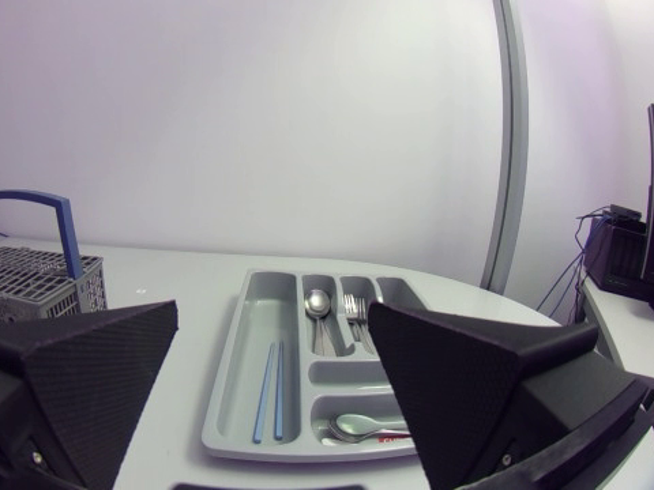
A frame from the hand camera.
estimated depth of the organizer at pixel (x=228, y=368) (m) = 0.285
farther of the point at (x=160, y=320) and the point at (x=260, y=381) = point at (x=260, y=381)
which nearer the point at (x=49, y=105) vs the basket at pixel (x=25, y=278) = basket at pixel (x=25, y=278)
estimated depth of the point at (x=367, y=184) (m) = 0.810
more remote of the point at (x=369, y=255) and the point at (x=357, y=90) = point at (x=369, y=255)
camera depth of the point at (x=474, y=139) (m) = 0.833
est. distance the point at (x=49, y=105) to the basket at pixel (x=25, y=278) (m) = 0.744
